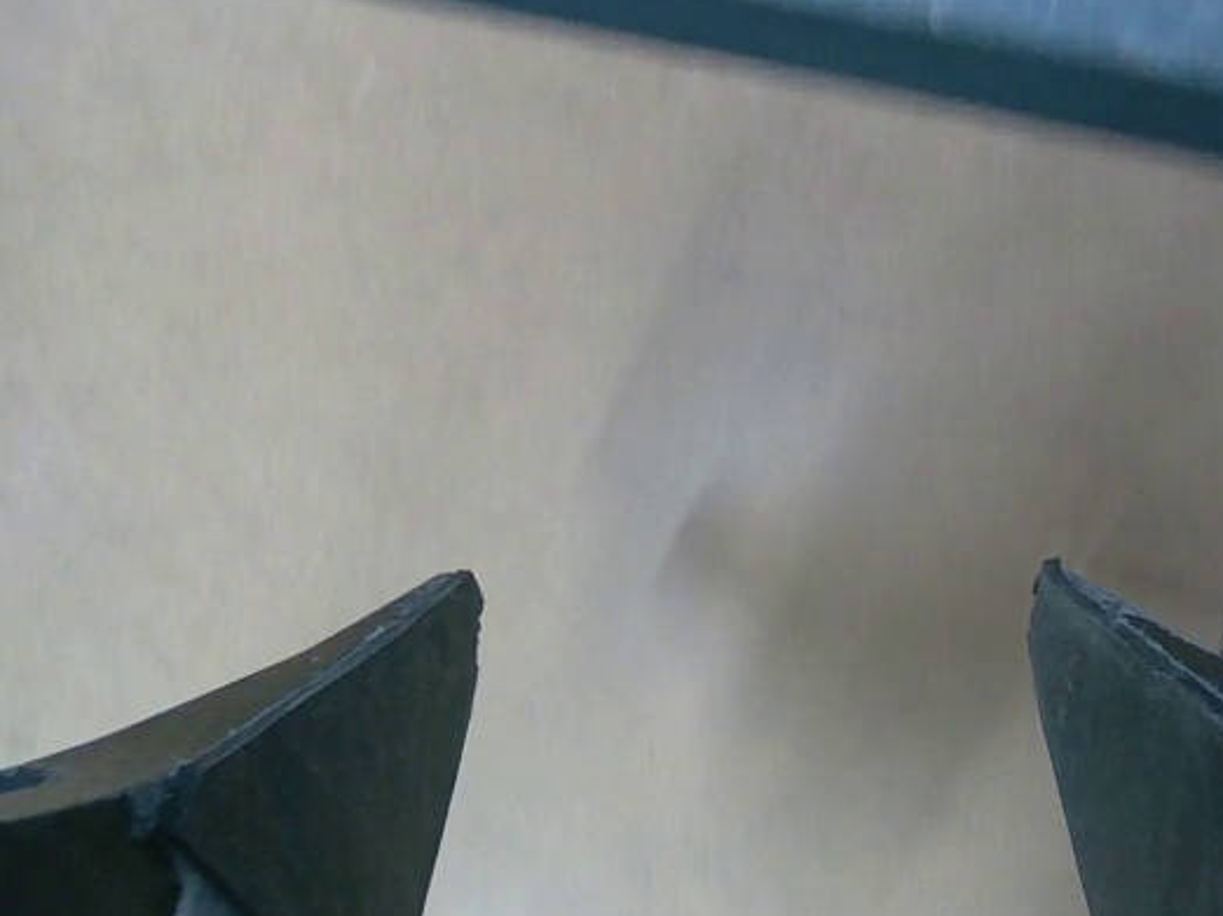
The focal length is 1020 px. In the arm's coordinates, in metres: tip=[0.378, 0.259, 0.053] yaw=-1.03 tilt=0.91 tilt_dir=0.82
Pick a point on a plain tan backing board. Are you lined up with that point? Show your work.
Plain tan backing board: pixel (317, 294)
Spot straight below the gripper: (826, 565)
Gap right in the picture ≈ -0.115 m
Gap up in the picture ≈ 0.056 m
Picture right, in the arm's axes = (cos(yaw), sin(yaw)) = (cos(-1.03), sin(-1.03)) = (0.515, -0.857)
Picture up, in the arm's axes = (-sin(yaw), cos(yaw)) = (0.857, 0.515)
Move = gap right × picture right + gap up × picture up = -0.115 × (0.515, -0.857) + 0.056 × (0.857, 0.515) = (-0.011, 0.127) m
Goal = tip + move = (0.378, 0.259) + (-0.011, 0.127) = (0.367, 0.386) m
Distance to move = √((-0.011)² + 0.127²) = 0.127 m
Lined up (within 0.02 m)? 0.127 ≥ 0.02, so no
